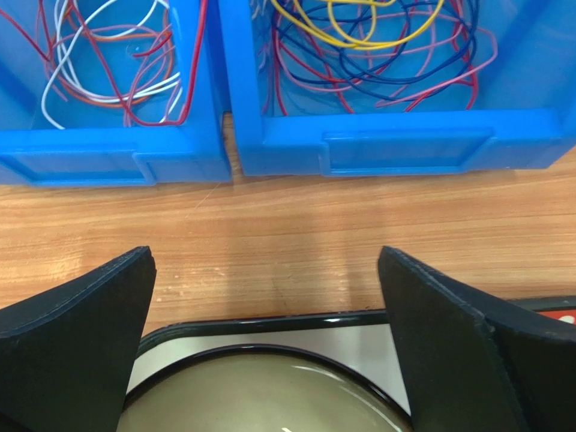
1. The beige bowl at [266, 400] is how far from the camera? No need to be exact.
14 centimeters
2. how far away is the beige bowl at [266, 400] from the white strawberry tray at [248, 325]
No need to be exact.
5 centimeters
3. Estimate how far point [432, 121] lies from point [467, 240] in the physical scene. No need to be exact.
7 centimeters
